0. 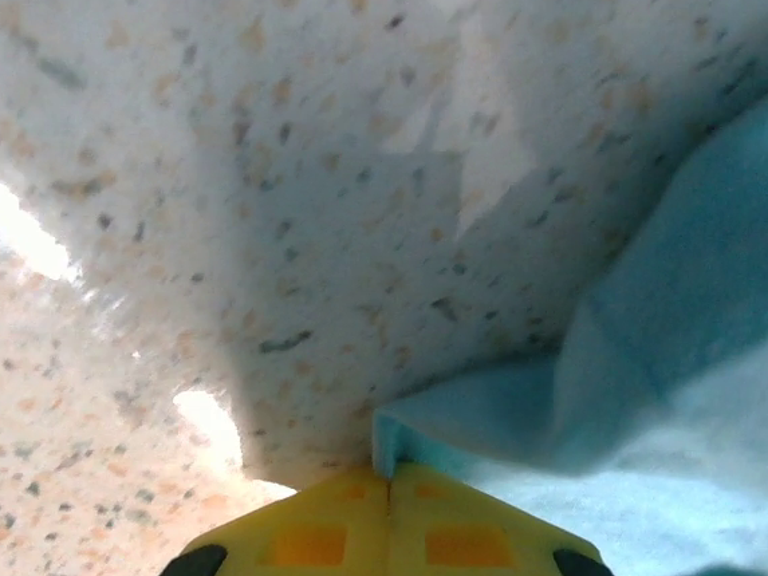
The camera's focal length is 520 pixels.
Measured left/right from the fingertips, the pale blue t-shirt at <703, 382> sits 4.8 centimetres to the right.
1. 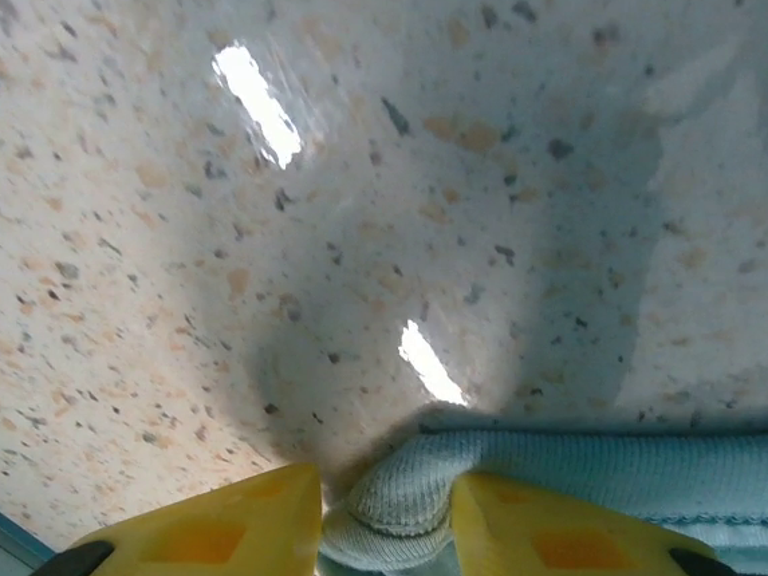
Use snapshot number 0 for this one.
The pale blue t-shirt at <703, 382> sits 7.9 centimetres from the camera.
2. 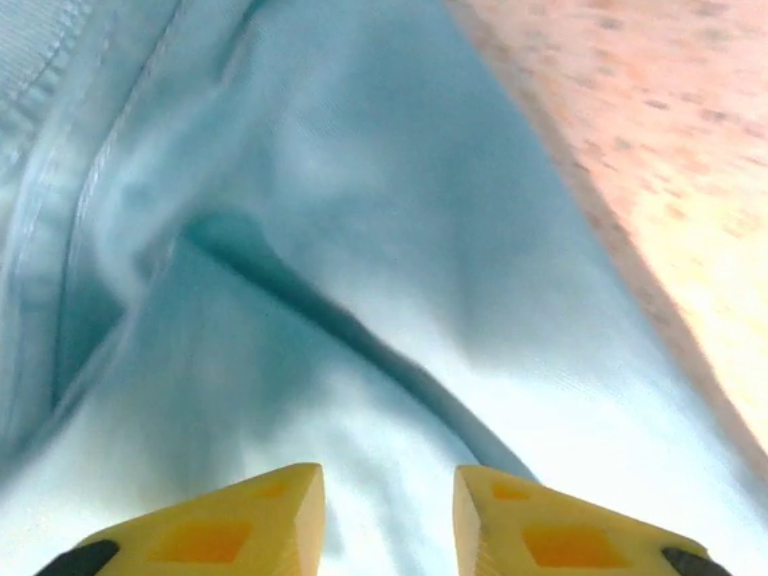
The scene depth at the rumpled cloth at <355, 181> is 11.3 centimetres.
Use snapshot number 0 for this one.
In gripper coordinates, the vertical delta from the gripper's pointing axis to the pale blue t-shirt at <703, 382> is 2.6 centimetres up.
